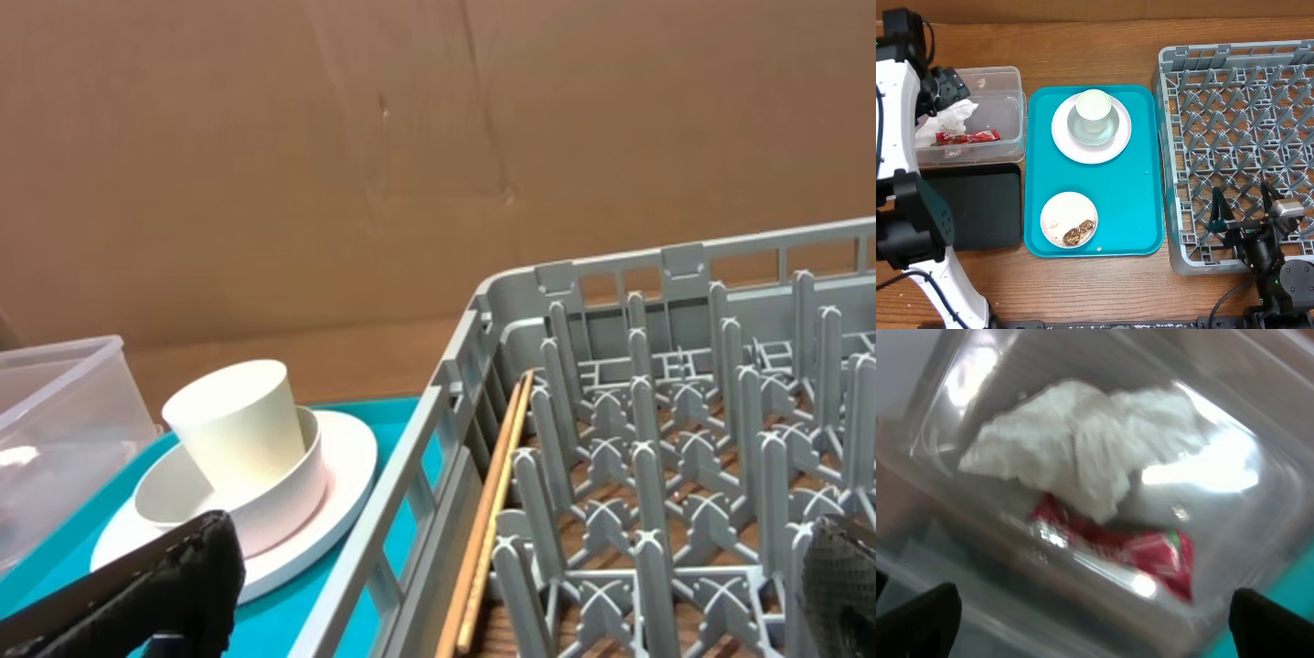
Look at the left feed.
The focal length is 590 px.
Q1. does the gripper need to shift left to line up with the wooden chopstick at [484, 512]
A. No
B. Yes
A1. B

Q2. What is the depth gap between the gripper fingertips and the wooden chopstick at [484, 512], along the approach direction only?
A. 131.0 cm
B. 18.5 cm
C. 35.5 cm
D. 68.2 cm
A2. B

